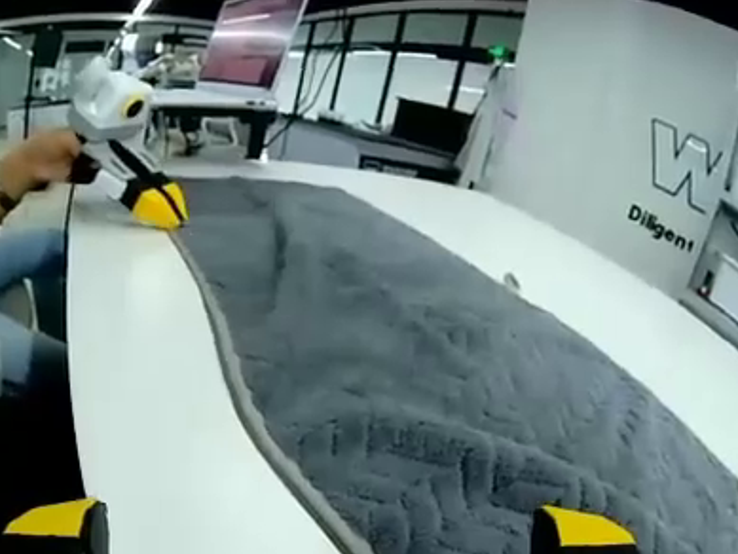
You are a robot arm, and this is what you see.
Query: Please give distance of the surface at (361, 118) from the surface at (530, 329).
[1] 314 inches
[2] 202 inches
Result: [2]
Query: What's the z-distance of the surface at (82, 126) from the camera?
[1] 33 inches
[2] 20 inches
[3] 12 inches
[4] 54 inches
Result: [3]
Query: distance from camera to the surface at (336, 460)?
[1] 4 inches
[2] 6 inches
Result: [2]
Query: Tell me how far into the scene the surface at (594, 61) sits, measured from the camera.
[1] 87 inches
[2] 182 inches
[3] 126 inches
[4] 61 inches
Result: [1]
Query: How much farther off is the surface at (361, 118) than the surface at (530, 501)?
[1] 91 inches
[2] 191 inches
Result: [2]
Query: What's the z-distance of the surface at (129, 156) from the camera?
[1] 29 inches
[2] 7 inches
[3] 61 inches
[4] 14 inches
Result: [4]
